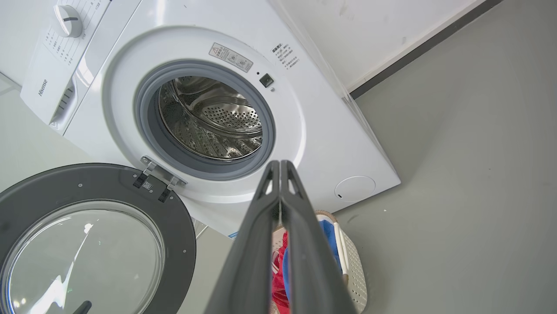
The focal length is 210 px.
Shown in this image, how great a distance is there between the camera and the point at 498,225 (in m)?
0.43

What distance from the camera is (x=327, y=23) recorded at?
0.87m

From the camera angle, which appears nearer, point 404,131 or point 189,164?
point 189,164

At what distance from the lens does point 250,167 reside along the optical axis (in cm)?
60.7

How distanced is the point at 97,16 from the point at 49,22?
0.11m

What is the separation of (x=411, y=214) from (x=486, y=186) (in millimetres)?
177

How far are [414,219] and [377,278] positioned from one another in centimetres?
17.7

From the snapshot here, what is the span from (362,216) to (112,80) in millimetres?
741

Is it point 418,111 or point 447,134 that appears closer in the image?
point 447,134

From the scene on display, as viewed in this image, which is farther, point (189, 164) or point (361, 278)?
point (189, 164)

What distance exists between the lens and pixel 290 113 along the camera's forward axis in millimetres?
492

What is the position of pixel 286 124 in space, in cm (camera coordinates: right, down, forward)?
(2.4, -7.1, 51.3)

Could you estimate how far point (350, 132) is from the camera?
49.8 cm

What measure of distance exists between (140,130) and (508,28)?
123.1cm

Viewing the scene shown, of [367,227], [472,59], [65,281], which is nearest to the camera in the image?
[65,281]

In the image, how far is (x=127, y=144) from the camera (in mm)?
577

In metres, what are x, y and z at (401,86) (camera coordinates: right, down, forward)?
(0.529, -0.290, 0.897)

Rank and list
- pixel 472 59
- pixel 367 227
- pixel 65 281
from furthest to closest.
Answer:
1. pixel 472 59
2. pixel 367 227
3. pixel 65 281

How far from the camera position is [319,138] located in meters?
0.51

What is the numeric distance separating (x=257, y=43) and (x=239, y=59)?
55 mm

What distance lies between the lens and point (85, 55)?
16.38 inches

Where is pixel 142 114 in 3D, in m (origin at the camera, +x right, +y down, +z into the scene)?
(-0.325, -0.097, 0.518)

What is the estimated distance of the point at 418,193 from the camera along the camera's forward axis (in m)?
0.58
